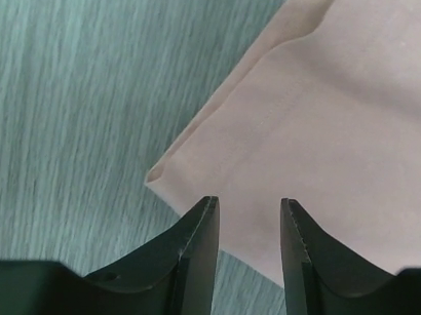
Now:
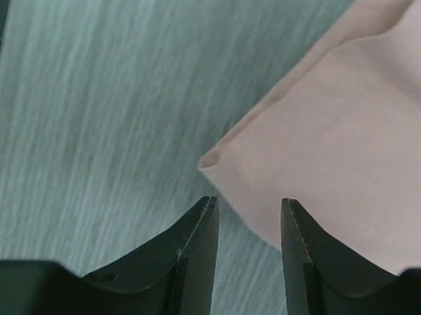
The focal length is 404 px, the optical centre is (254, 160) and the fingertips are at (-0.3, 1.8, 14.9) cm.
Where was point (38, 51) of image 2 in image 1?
out of view
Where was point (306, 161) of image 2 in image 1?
[252, 166]
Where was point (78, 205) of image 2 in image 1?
[28, 231]
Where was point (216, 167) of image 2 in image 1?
[161, 180]
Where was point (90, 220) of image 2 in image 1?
[43, 244]
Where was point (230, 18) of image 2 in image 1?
[160, 31]
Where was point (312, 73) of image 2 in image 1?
[247, 79]
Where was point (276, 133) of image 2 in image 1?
[219, 142]
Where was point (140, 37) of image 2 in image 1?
[71, 58]
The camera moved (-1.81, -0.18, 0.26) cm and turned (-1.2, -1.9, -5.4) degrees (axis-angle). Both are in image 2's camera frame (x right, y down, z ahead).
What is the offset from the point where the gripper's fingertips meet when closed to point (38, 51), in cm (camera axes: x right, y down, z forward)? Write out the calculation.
In image 1: out of view, so can't triangulate
Depth by eye ~ 15.3 cm
Right of the camera = (x - centre x) * depth / focal length = (38 - 254) * 15.3 / 404 = -8.2 cm
Down from the camera = (y - centre y) * depth / focal length = (51 - 160) * 15.3 / 404 = -4.1 cm
From the fingertips = (right, down, depth) - fingertips = (-8.2, -4.1, 15.3) - (-0.3, 1.8, 14.9) = (-7.9, -5.9, 0.4) cm
Between the fingers? no
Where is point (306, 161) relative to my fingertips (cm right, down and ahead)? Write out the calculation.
In image 1: (252, 166)
Lens distortion: small
Without the rotation = (252, 166) rotated by (1.2, 1.9, 5.4) degrees = (265, 158)
Disparity in x = 265 - 306 = -41 px
Pixels from centre = 265 - 254 = 11 px
Depth = (focal length * move right - pixels from centre * move ahead) / disparity = (404 * (-1.81) - 11 * 0.26) / (-41) = (-731.24 - 2.86) / (-41) = -734.1 / (-41) = 17.9 cm
Right of the camera = (x - centre x) * depth / focal length = (306 - 254) * 17.9 / 404 = 2.3 cm
Down from the camera = (y - centre y) * depth / focal length = (161 - 160) * 17.9 / 404 = 0.0 cm
From the fingertips = (right, down, depth) - fingertips = (2.3, 0.0, 17.9) - (-0.3, 1.8, 14.9) = (2.6, -1.8, 3.0) cm
Between the fingers? no
